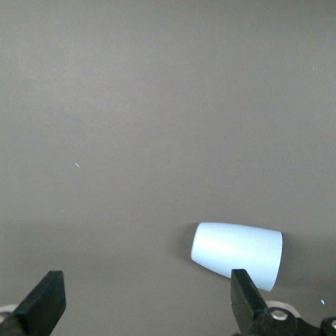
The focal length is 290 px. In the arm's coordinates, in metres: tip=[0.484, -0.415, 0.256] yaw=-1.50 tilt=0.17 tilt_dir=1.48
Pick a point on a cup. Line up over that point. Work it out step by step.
Cup: at (239, 253)
Spot straight below the gripper: (190, 211)
Offset right in the image ~ 0.064 m
Offset up in the image ~ -0.041 m
Image right, in the arm's axes = (cos(yaw), sin(yaw)) = (cos(-1.50), sin(-1.50)) = (0.071, -0.997)
Image up, in the arm's axes = (-sin(yaw), cos(yaw)) = (0.997, 0.071)
Move = offset right * image right + offset up * image up = 0.064 * (0.071, -0.997) + (-0.041) * (0.997, 0.071) = (-0.036, -0.067) m
Target = tip + move = (0.484, -0.415) + (-0.036, -0.067) = (0.448, -0.482) m
Distance to move = sqrt((-0.036)**2 + (-0.067)**2) = 0.076 m
Lined up before moving (within 0.02 m)? 0.076 >= 0.02, so no
